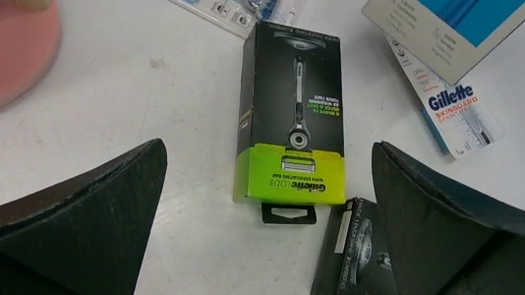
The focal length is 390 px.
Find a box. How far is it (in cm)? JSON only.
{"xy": [290, 139], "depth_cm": 36.9}
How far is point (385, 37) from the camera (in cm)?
53.0
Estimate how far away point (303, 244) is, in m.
0.391
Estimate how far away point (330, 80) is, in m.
0.407
